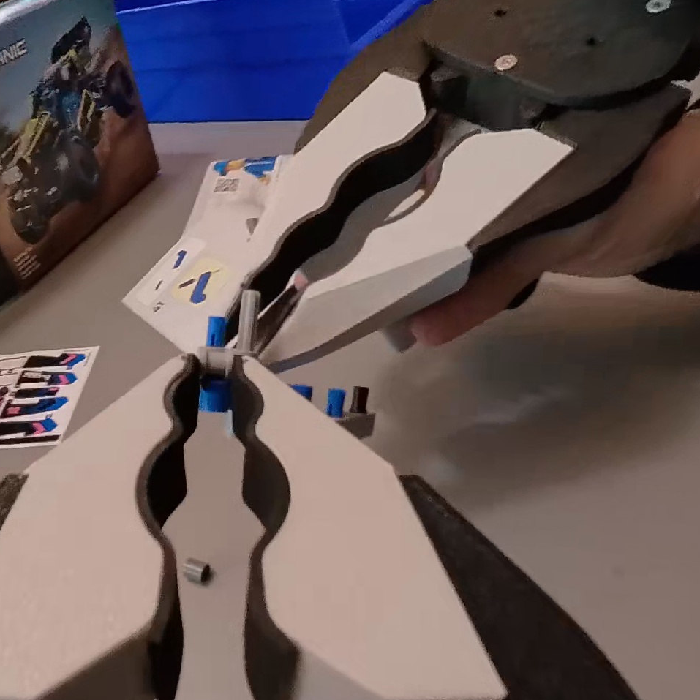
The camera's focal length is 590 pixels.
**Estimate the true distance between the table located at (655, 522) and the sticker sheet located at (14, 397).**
0.294 meters

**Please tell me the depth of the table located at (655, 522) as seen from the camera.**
0.221 meters

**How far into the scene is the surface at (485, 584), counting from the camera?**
0.081 meters

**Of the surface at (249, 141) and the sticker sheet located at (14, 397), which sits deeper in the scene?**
the surface at (249, 141)

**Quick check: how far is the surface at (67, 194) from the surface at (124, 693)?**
0.421 meters

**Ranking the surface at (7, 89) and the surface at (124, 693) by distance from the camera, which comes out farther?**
the surface at (7, 89)

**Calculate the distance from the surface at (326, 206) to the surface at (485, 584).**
0.124 meters

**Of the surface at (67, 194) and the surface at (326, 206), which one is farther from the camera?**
the surface at (67, 194)

